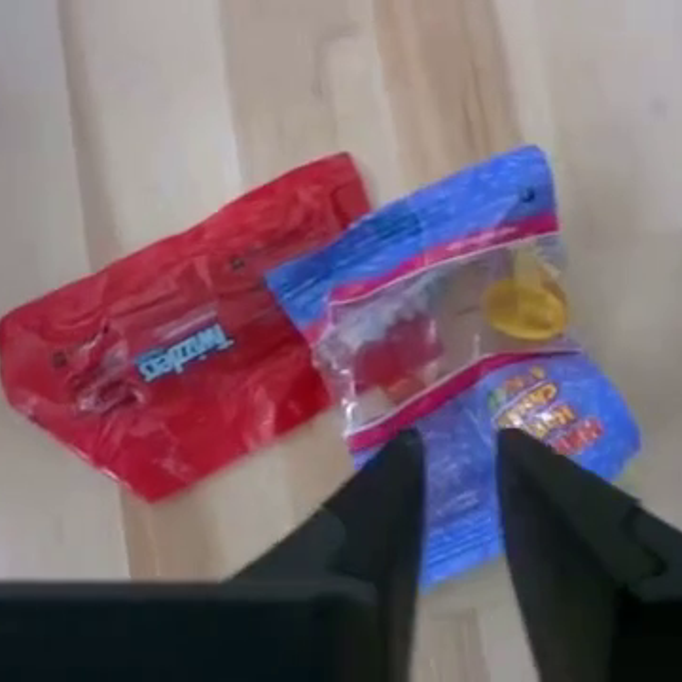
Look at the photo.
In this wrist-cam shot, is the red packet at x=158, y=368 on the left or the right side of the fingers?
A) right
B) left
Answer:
B)
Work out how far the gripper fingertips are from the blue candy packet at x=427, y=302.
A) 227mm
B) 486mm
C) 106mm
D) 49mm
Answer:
D)
